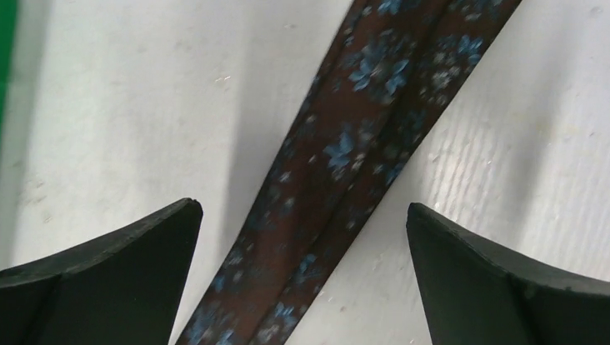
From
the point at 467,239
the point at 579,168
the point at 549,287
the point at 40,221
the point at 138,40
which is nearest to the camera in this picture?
the point at 549,287

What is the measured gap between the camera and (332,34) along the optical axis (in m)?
0.17

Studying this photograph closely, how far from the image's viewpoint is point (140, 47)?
0.594 ft

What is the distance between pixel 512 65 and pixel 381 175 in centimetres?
7.6

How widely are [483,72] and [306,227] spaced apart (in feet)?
0.35

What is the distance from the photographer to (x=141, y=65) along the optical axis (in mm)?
182

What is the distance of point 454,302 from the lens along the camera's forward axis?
0.10 metres

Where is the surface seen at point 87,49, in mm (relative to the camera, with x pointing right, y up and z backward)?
(-112, 63, -186)

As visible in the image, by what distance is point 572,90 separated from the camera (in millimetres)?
154

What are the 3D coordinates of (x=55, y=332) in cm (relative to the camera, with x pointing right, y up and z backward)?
(-4.8, -3.1, -7.0)

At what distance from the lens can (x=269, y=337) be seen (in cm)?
19.0

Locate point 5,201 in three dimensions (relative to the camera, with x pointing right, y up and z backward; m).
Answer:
(-0.170, -0.016, -0.207)

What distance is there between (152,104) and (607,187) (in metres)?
0.22

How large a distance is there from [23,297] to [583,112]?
0.659 feet

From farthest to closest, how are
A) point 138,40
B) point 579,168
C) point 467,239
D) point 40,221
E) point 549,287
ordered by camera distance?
point 40,221, point 138,40, point 579,168, point 467,239, point 549,287

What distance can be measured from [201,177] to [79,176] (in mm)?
70

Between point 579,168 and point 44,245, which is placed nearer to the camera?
point 579,168

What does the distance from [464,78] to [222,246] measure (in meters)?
0.14

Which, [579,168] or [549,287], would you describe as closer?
[549,287]

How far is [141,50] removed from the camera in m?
0.18

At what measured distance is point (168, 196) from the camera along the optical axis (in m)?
0.19

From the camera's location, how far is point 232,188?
7.29 inches

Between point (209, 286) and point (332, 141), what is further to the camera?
point (209, 286)
